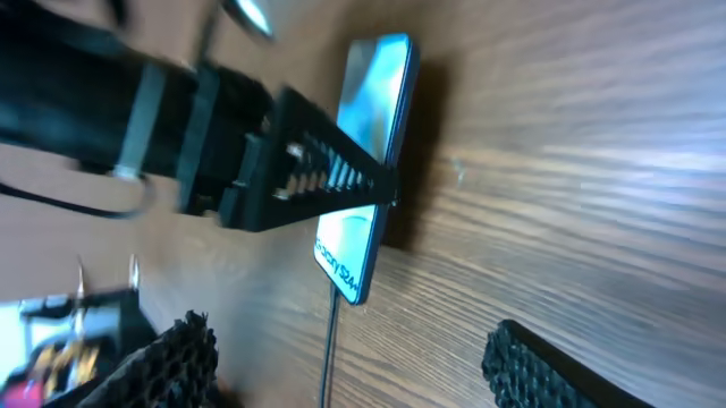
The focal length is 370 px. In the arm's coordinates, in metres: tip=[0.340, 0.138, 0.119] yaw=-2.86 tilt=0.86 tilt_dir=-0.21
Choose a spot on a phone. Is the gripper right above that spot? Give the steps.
Phone: at (381, 68)
Where the gripper would land: (545, 260)
Error right in the image ≈ -0.076 m
Error up in the image ≈ 0.103 m
Image right, in the arm's axes = (cos(yaw), sin(yaw)) = (cos(-2.86), sin(-2.86)) = (-0.961, -0.278)
Image up, in the arm's axes = (-sin(yaw), cos(yaw)) = (0.278, -0.961)
Move = error right × image right + error up × image up = -0.076 × (-0.961, -0.278) + 0.103 × (0.278, -0.961) = (0.102, -0.078) m
Goal = tip + move = (0.340, 0.138) + (0.102, -0.078) = (0.442, 0.060) m
Distance to move = √(0.102² + (-0.078)²) = 0.128 m
Lined up (within 0.02 m)? 0.128 ≥ 0.02, so no
